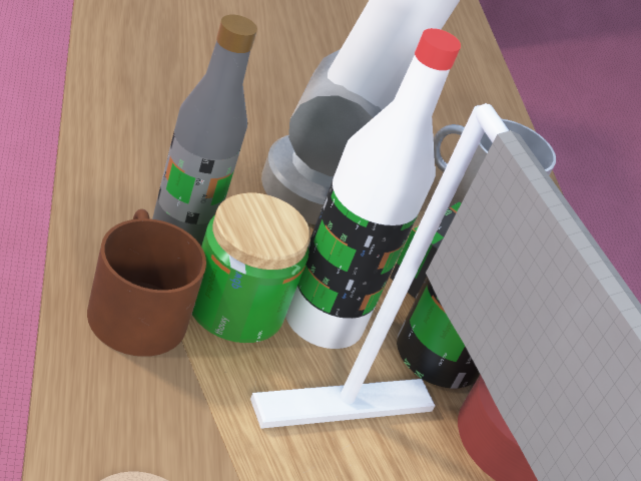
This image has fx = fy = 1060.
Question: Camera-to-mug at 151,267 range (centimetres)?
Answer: 91.9 centimeters

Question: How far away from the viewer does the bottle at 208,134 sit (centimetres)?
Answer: 88.9 centimeters

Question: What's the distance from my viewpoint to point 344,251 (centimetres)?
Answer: 87.3 centimeters

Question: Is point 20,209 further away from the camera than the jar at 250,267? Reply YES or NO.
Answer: YES

